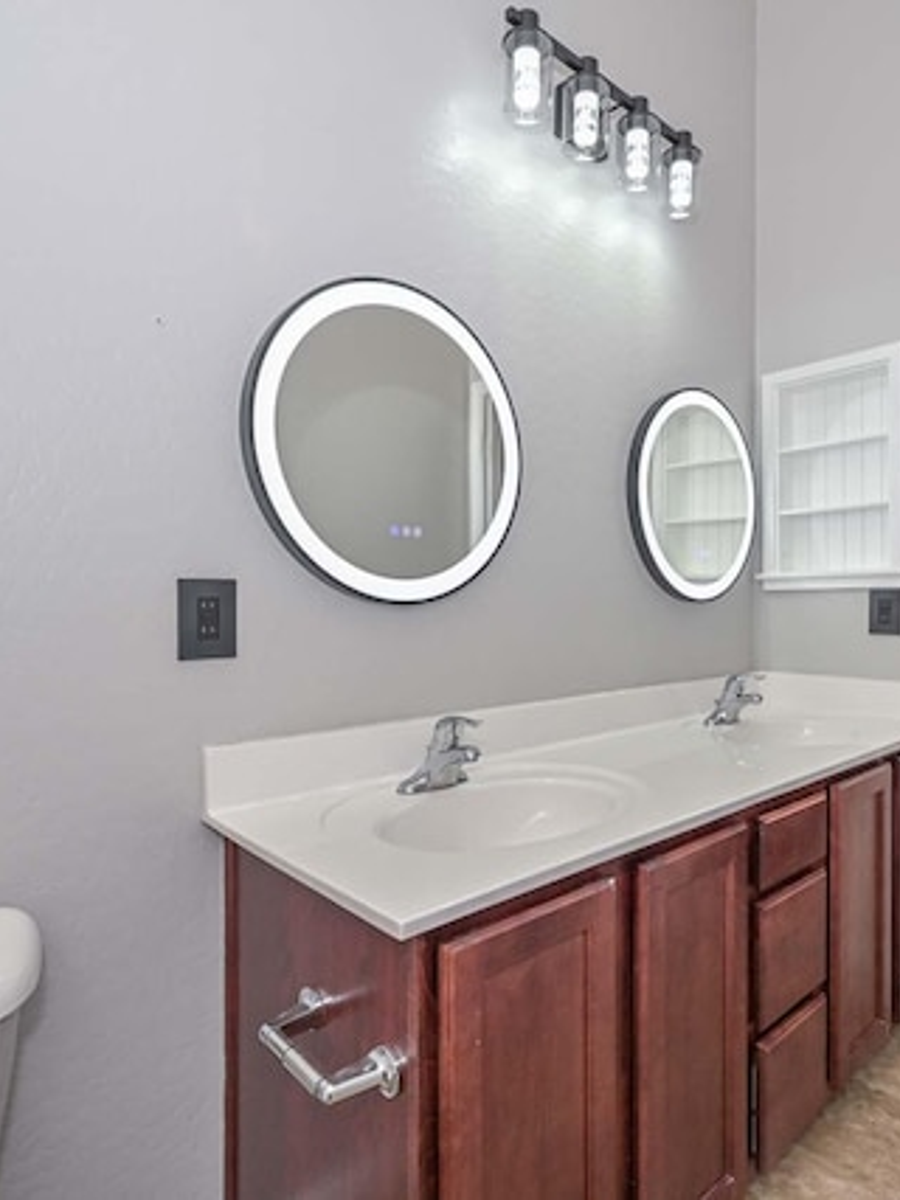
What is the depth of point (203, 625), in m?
1.108
